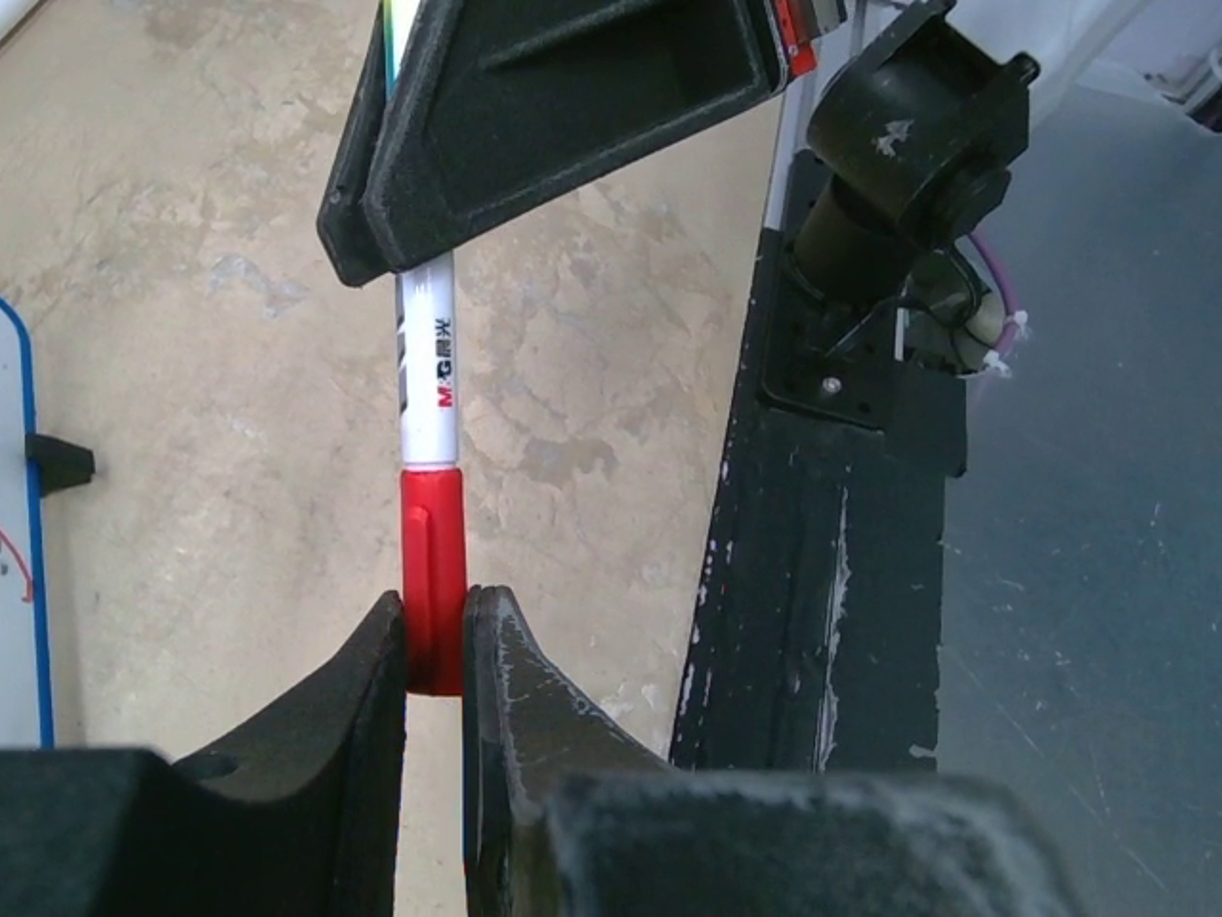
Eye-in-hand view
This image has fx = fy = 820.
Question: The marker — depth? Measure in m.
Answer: 0.135

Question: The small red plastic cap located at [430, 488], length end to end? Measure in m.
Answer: 0.035

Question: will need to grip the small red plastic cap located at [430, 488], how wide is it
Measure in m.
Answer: 0.011

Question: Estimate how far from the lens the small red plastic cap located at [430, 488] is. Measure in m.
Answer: 0.136

